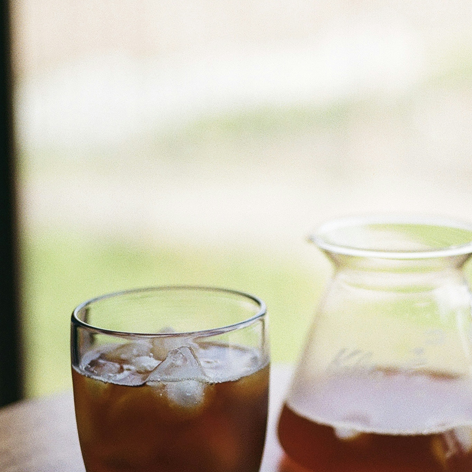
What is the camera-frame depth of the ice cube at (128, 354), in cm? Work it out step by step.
Opposite edges: (106, 359), (155, 359)
True size across the view ≈ 2.9 cm
Apparent size = 155 − 106 = 49 px
Focal length ≈ 950 px
Depth = focal length × true size / apparent size = 950 × 2.9 / 49 = 56.2 cm
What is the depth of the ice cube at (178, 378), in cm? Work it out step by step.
Opposite edges: (200, 348), (168, 398)
True size across the view ≈ 3.5 cm
Apparent size = √((200 − 168)² + (398 − 348)²) = 59 px
Depth = focal length × true size / apparent size = 950 × 3.5 / 59 = 56.4 cm
